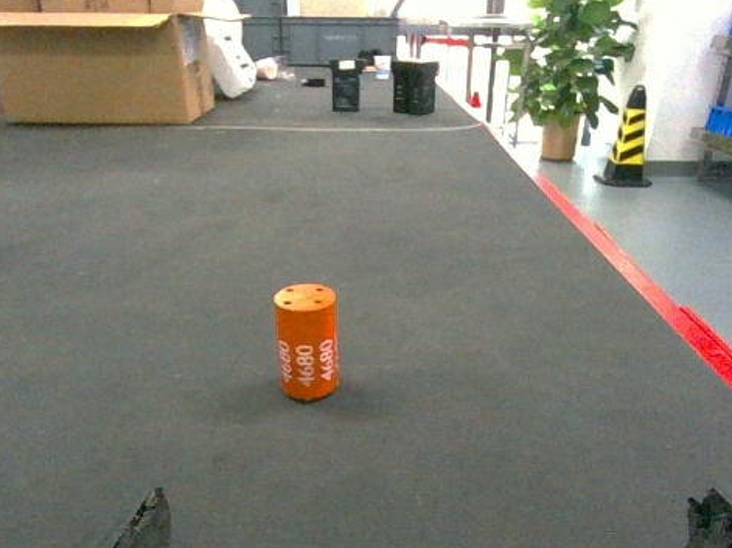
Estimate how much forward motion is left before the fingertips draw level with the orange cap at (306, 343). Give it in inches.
12.0 inches.
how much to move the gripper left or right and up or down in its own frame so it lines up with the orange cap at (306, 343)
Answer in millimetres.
Go 55 millimetres left and 154 millimetres down.
